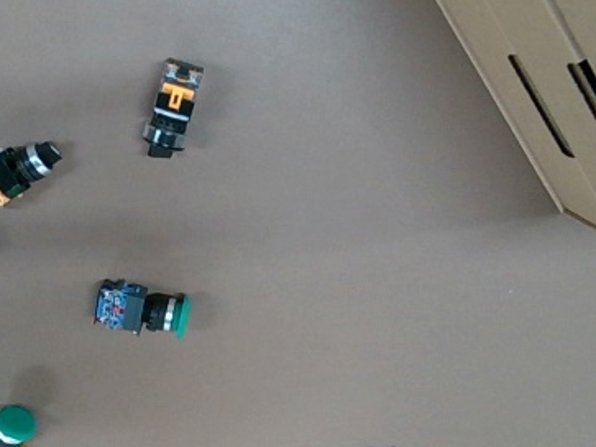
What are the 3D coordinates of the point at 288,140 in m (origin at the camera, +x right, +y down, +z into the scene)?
(-0.009, -0.069, 0.530)

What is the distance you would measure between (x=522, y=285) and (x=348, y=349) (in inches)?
6.54

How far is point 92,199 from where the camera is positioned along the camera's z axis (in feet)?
1.711

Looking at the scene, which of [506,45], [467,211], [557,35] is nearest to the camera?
[557,35]

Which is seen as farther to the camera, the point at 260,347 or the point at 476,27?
the point at 260,347

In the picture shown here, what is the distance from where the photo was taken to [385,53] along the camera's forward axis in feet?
1.706

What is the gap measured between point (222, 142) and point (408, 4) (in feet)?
0.596

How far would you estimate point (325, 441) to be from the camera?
619 mm

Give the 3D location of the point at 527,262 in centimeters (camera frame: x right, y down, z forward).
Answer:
(20.2, 3.4, 59.0)

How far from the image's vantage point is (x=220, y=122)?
518 mm

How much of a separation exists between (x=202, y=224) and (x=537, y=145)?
276 mm

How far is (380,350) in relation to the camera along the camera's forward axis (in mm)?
597

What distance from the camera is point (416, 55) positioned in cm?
52.4

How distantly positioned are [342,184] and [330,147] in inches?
1.35

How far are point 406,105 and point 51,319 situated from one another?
0.358 meters

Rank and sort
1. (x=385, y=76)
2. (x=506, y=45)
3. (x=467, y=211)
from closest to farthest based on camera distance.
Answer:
(x=506, y=45) < (x=385, y=76) < (x=467, y=211)

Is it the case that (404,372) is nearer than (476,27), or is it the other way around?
(476,27)

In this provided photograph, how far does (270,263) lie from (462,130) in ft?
0.643

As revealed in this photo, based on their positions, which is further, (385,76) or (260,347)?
(260,347)

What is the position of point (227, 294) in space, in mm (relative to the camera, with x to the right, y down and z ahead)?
(-64, 63, 562)

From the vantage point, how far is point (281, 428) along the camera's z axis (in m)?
0.609

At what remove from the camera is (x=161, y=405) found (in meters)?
0.586

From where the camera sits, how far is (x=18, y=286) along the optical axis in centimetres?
53.5
